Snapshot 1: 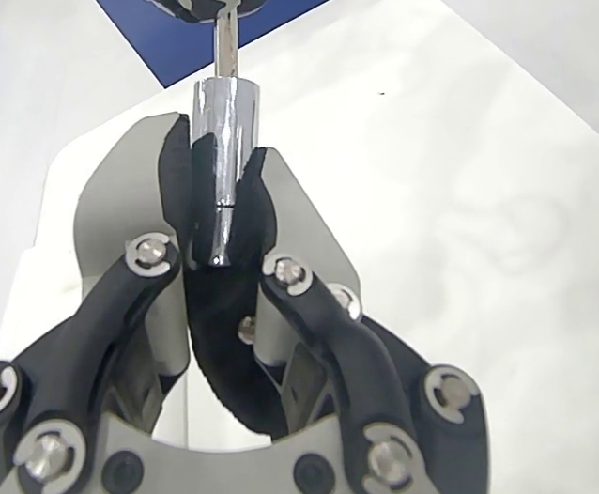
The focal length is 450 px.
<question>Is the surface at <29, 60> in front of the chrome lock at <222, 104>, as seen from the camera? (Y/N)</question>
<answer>N</answer>
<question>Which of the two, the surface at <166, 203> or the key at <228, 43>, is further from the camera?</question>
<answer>the key at <228, 43></answer>
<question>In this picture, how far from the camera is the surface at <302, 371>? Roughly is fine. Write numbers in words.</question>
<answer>nine centimetres</answer>
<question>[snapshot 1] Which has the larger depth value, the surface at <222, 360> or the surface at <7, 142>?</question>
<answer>the surface at <7, 142></answer>
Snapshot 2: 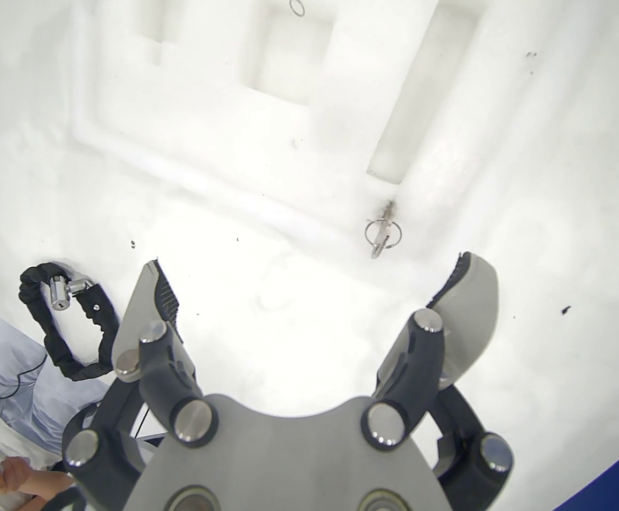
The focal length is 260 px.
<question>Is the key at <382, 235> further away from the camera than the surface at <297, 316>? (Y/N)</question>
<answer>N</answer>
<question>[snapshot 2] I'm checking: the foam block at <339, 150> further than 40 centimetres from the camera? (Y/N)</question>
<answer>N</answer>
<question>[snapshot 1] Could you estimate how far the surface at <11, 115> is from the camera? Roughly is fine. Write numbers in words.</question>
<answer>two hundred twelve centimetres</answer>
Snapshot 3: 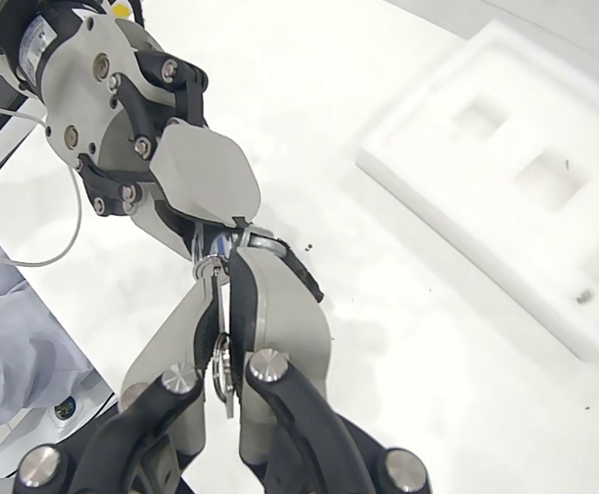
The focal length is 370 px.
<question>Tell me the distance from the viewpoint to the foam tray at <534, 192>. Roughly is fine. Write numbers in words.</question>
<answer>forty centimetres</answer>
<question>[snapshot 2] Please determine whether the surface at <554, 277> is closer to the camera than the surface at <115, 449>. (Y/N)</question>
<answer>N</answer>
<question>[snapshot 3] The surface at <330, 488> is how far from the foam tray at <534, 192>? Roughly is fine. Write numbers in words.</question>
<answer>forty-two centimetres</answer>
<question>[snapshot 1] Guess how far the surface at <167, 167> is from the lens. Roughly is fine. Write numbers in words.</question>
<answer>ten centimetres</answer>
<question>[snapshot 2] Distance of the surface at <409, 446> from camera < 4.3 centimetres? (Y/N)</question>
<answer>N</answer>
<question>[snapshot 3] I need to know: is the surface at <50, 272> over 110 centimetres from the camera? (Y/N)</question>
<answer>N</answer>
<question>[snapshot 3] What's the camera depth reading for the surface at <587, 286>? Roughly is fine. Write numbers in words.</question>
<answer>thirty-seven centimetres</answer>
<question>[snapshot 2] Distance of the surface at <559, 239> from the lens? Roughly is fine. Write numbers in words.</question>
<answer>seventeen centimetres</answer>
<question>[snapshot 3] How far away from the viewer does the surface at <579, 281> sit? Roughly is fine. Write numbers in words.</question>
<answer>thirty-seven centimetres</answer>
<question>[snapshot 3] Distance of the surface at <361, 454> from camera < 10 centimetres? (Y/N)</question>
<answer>Y</answer>
